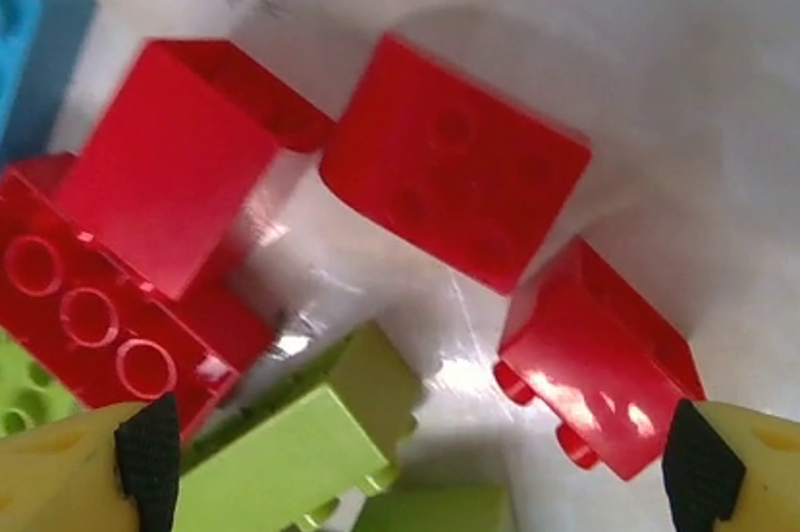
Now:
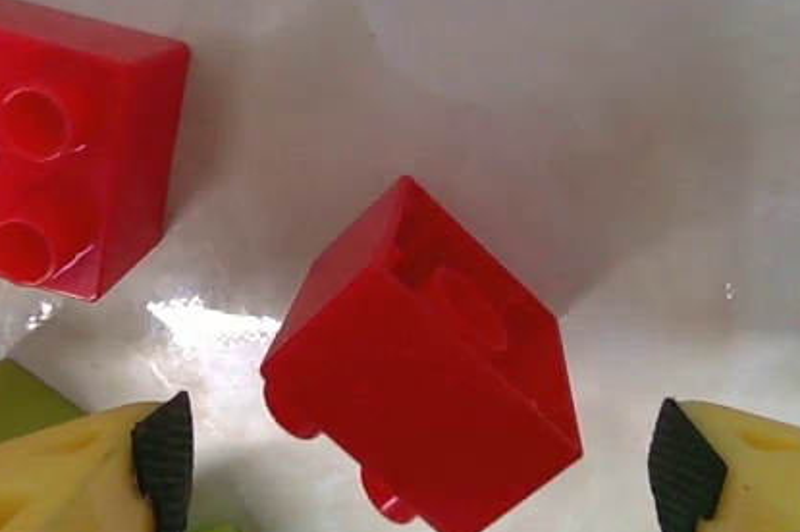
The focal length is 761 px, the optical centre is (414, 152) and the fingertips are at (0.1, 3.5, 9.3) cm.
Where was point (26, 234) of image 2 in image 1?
[489, 243]
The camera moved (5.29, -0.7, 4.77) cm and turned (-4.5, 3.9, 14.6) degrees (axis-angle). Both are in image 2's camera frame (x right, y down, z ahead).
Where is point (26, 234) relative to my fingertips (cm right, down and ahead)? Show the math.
In image 1: (489, 243)
Lens distortion: small
Corrected for the turn = (489, 243) rotated by (4.5, -3.9, -14.6) degrees = (450, 168)
Disparity in x = 450 - 26 = 424 px
Pixels from centre = 450 - 414 = 36 px
Depth = (focal length · move right - pixels from centre · move ahead) / disparity = (761 · 5.29 - 36 · 4.77) / 424 = (4025.69 - 171.72) / 424 = 3853.97 / 424 = 9.1 cm
Right of the camera = (x - centre x) · depth / focal length = (26 - 414) · 9.1 / 761 = -4.6 cm
Down from the camera = (y - centre y) · depth / focal length = (234 - 152) · 9.1 / 761 = 1.0 cm
Offset = (right, down, depth) - fingertips = (-4.6, 1.0, 9.1) - (0.1, 3.5, 9.3) = (-4.7, -2.5, -0.2) cm
Between the fingers? no
